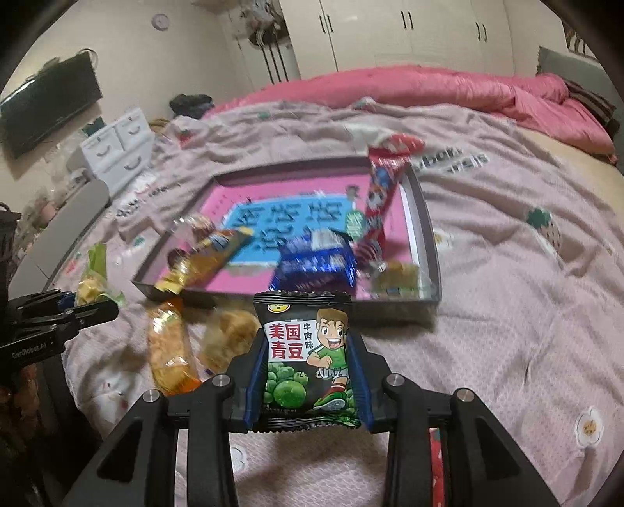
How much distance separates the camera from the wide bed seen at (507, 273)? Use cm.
Maybe 16.1cm.
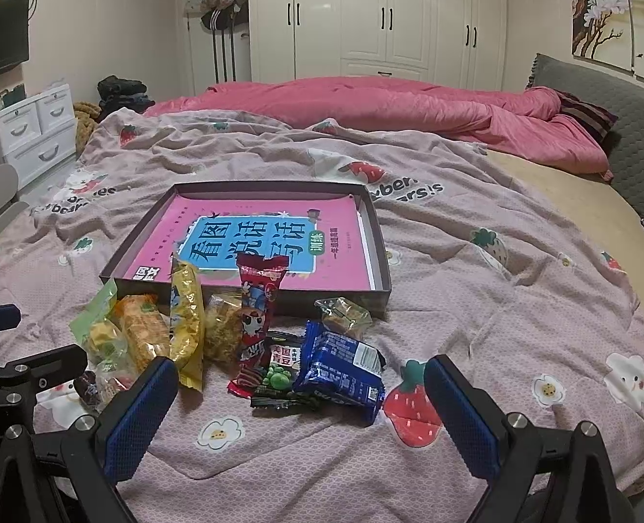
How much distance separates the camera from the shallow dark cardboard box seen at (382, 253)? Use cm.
Maybe 31.7cm.
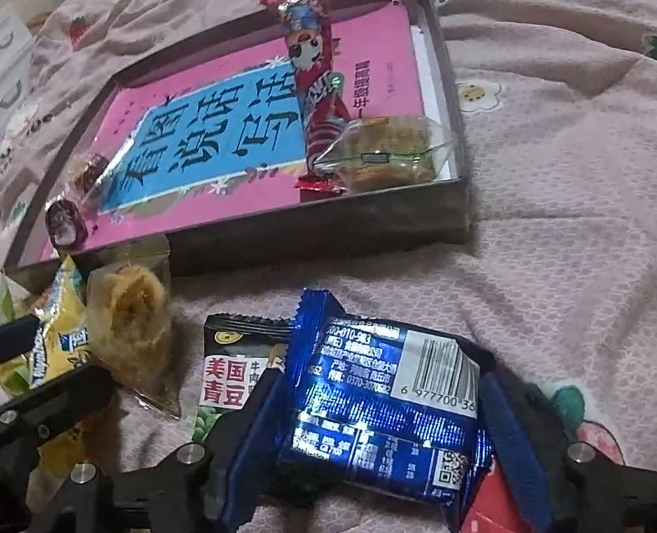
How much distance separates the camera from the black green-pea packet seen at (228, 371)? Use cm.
Maybe 13.2cm.
